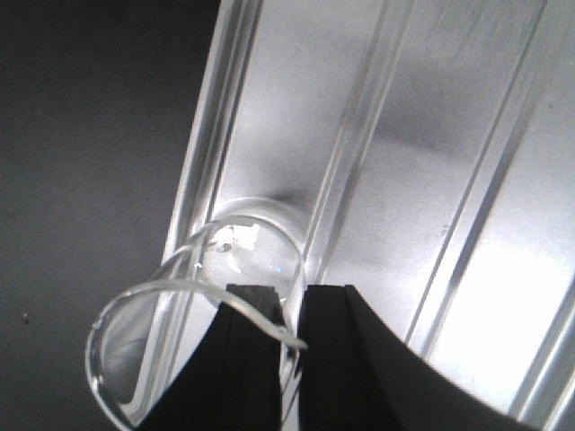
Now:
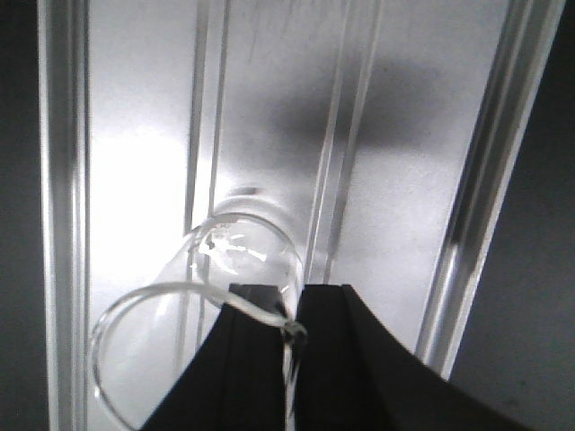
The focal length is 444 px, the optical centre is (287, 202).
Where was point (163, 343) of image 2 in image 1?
hidden
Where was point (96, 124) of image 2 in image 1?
[243, 122]
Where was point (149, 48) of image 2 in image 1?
[315, 53]
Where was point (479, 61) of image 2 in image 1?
out of view
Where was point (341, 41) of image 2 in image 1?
[513, 74]
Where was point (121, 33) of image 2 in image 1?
[290, 35]
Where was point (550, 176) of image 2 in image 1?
out of view
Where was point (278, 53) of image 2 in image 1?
[444, 77]
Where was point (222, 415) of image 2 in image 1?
on the gripper
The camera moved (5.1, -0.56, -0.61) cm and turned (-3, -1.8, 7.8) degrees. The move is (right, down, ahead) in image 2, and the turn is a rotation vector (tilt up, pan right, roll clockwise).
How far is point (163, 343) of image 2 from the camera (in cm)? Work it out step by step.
In image 1: hidden, so can't triangulate
Estimated depth ≈ 17.8 cm
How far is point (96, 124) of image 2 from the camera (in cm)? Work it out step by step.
In image 1: (243, 122)
Lens distortion: small
Without the rotation = (243, 122) rotated by (3, 1.8, -7.8) degrees = (245, 104)
Shift in x = 245 − 96 = 149 px
Pixels from centre = 245 − 287 = -42 px
Depth = (focal length × move right − pixels from centre × move ahead) / shift = (444 × 5.1 − (-42) × (-0.61)) / 149 = (2264.4 − 25.62) / 149 = 2238.78 / 149 = 15.0 cm
